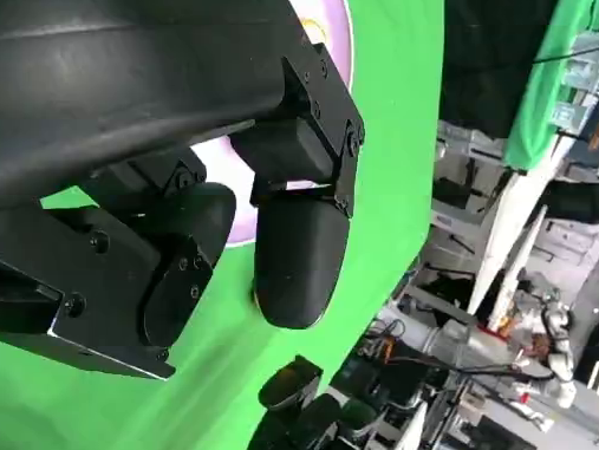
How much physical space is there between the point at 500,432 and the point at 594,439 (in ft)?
1.661

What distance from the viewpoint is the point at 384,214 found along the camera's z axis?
62.5 cm

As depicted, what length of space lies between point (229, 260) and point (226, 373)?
0.127 meters

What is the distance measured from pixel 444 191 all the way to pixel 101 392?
318.3 centimetres

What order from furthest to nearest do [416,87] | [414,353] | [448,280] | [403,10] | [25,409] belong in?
[448,280], [414,353], [416,87], [403,10], [25,409]

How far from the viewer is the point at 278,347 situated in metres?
0.507

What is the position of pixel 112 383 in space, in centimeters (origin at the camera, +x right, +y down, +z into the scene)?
(-12.8, 10.9, 31.3)

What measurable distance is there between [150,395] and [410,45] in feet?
1.401

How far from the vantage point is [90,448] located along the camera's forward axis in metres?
0.316

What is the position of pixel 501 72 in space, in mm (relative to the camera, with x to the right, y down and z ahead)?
(396, -300, 920)

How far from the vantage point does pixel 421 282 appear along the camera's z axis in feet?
11.625

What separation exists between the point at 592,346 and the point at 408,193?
4590mm

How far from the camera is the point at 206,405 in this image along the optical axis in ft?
1.388

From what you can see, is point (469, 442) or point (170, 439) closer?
point (170, 439)

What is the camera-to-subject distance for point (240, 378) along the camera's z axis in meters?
0.459

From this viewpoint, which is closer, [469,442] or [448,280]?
[469,442]

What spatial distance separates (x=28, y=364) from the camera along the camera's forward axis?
0.252 m

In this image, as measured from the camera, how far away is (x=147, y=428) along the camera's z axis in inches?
14.20

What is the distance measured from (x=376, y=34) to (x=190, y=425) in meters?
0.398

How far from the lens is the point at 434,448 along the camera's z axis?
278.4cm

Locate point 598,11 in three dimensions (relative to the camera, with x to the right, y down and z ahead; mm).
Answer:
(553, -397, 867)

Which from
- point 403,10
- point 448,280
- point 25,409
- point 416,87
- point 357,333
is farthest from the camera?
point 448,280

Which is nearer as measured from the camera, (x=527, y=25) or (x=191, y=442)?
(x=191, y=442)
